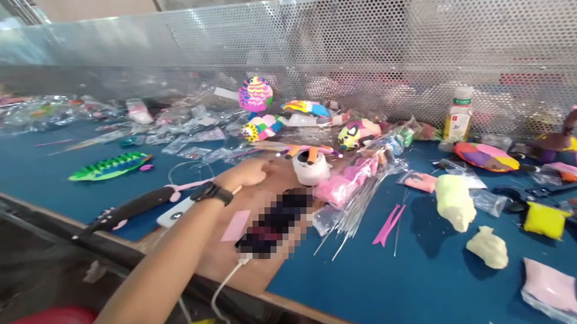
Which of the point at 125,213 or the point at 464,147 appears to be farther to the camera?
the point at 125,213

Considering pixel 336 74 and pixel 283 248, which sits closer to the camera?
pixel 283 248

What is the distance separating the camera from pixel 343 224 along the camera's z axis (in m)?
0.465

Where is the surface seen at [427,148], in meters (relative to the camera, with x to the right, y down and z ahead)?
(0.367, -0.040, 0.591)

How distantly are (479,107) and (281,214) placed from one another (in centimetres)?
66.4

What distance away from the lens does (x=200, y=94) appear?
102.3 centimetres

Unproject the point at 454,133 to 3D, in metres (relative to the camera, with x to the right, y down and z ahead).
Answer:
(0.439, -0.092, 0.568)

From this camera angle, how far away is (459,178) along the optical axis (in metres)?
0.406

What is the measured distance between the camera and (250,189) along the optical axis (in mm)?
627

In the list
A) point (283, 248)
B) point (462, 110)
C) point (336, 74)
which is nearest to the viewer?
point (283, 248)

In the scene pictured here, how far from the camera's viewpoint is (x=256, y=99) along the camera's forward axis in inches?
33.53

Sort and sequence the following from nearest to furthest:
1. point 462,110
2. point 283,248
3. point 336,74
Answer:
point 283,248 < point 462,110 < point 336,74

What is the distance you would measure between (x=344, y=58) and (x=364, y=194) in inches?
19.27

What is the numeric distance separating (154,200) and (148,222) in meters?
0.062

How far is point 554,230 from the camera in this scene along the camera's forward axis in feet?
1.089

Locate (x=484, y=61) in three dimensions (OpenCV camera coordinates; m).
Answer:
(0.537, -0.360, 0.517)

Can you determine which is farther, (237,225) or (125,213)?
(125,213)

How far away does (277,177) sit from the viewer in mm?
641

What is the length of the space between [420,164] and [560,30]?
0.600 metres

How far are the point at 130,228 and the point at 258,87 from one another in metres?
0.569

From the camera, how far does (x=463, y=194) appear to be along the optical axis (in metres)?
0.379

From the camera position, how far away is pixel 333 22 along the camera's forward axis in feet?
1.811

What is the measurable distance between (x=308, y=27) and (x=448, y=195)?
63.5 centimetres
